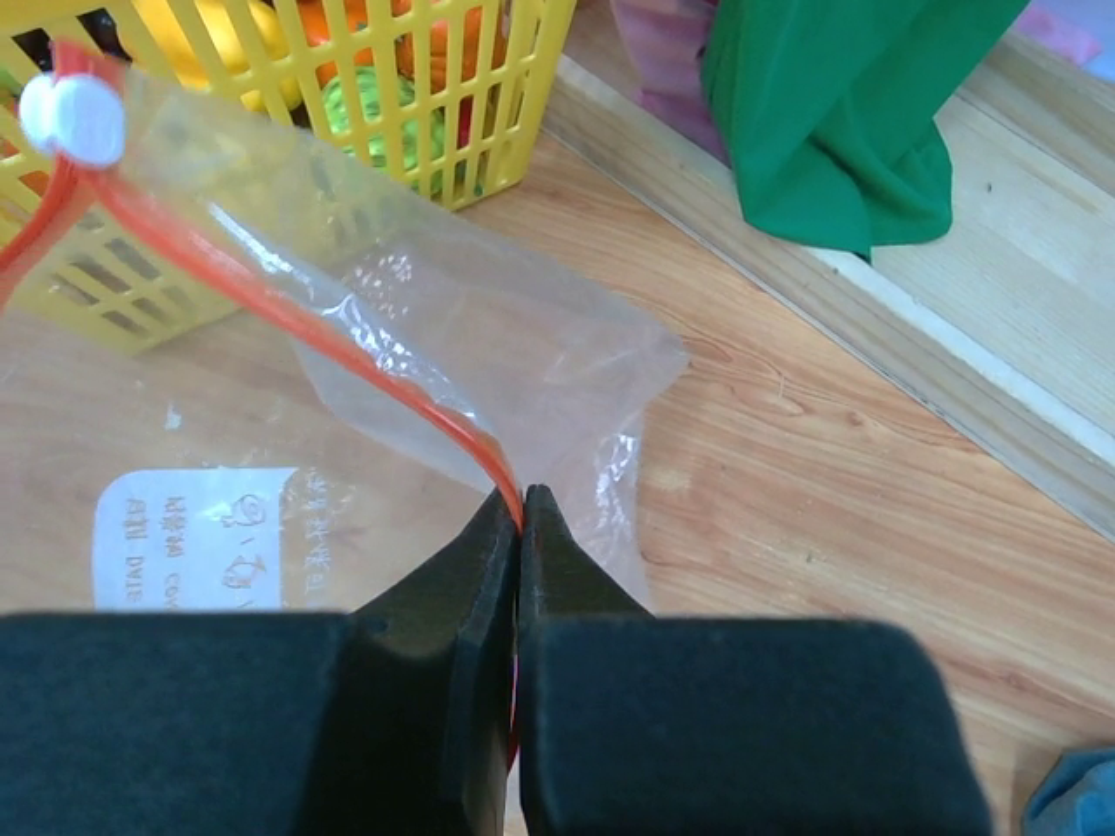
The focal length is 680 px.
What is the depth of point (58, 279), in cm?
28.3
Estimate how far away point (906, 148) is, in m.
0.415
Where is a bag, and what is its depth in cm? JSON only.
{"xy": [281, 457], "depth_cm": 36.3}
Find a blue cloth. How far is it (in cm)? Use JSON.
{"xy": [1074, 800], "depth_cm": 31.6}
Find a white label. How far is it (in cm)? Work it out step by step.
Position in the image: (183, 539)
Endpoints: (93, 539), (281, 539)
Apparent size = 281 - 93 = 188 px
Actual size ≈ 9.4 cm
Distance = focal length · actual size / apparent size = 680 · 9.4 / 188 = 34.0 cm
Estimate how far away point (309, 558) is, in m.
0.348
